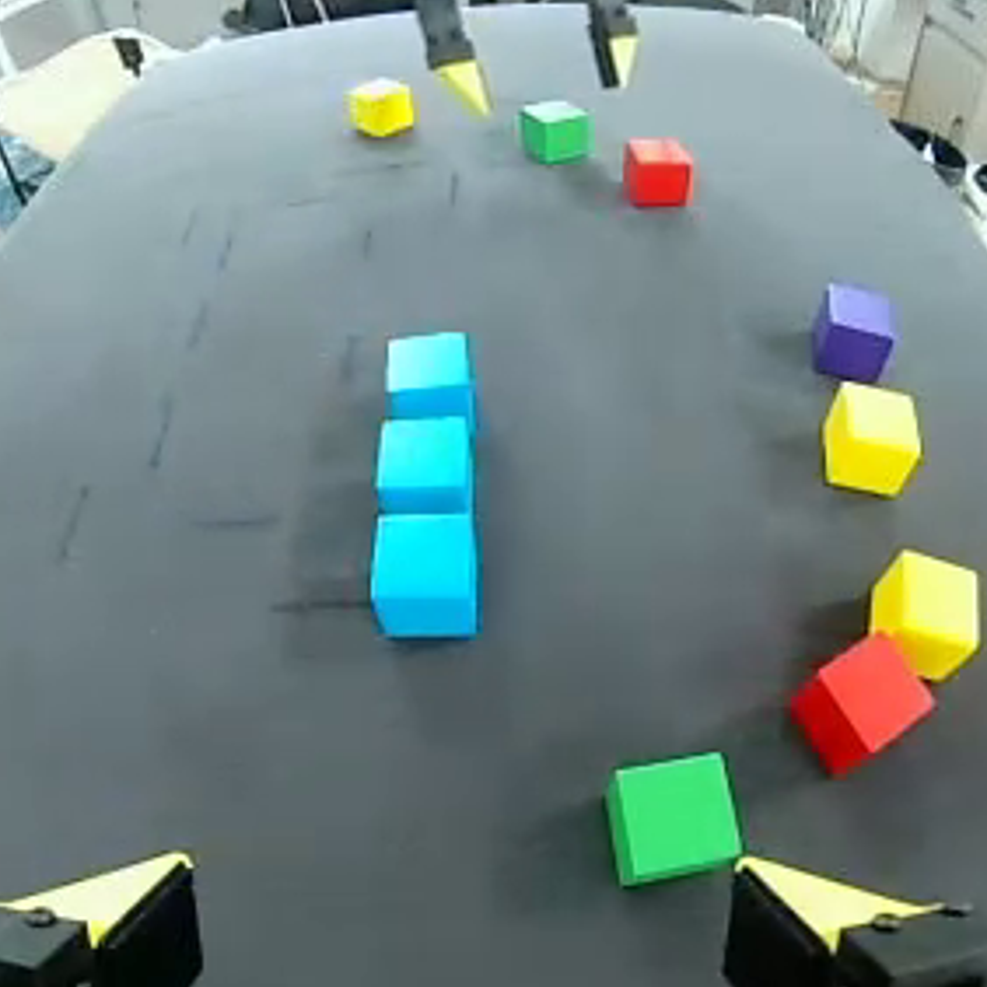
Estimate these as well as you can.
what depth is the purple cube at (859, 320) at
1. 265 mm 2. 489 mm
1
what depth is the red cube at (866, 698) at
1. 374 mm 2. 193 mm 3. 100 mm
2
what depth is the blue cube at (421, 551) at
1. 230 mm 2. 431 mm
1
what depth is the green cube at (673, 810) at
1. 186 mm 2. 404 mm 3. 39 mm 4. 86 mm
1
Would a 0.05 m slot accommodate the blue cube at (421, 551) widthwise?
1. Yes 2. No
1
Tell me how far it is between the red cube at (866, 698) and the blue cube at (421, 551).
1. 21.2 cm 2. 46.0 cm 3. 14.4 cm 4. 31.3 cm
3
